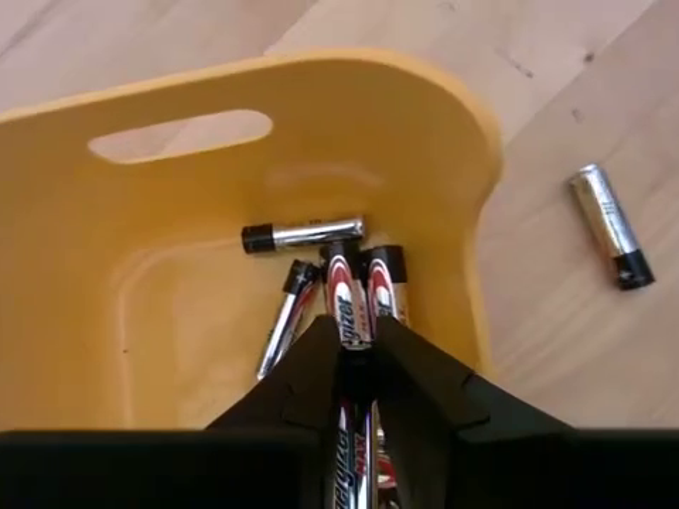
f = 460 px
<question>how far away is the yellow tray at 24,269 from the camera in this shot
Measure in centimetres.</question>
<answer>The yellow tray at 24,269 sits about 13.5 centimetres away.</answer>
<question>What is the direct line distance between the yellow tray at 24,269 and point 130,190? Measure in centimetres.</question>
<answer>Best guess: 4.0 centimetres.</answer>
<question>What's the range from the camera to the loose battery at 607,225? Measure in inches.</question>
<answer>Roughly 6.2 inches from the viewpoint.</answer>
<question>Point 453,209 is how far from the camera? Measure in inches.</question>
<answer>Its depth is about 4.7 inches.</answer>
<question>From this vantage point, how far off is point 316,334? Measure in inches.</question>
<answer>It's about 3.7 inches away.</answer>
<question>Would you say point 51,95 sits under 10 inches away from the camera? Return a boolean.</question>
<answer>true</answer>
